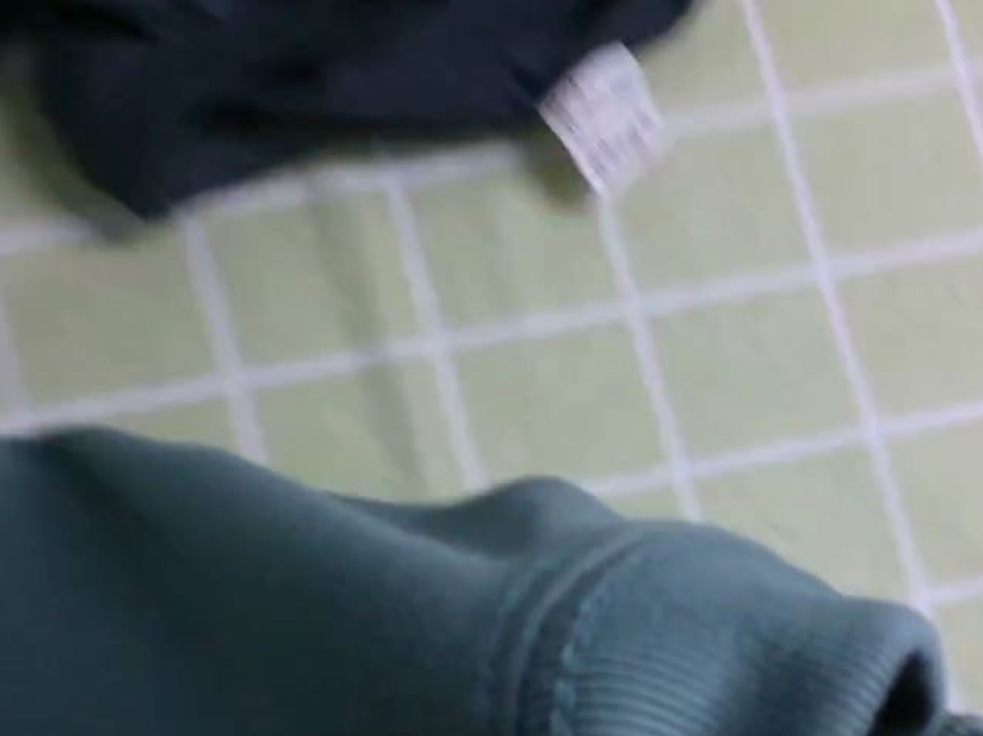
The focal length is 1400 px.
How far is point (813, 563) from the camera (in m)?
0.314
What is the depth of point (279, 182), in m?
0.308
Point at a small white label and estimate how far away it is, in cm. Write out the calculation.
Location: (605, 118)
Edges: (575, 68), (646, 173)
Size in the image = √((646 - 575)² + (173 - 68)²) = 127 px
Physical size ≈ 2.8 cm
Depth = focal length · physical size / size in the image = 1400 · 2.8 / 127 = 30.9 cm
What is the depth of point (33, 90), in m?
0.301
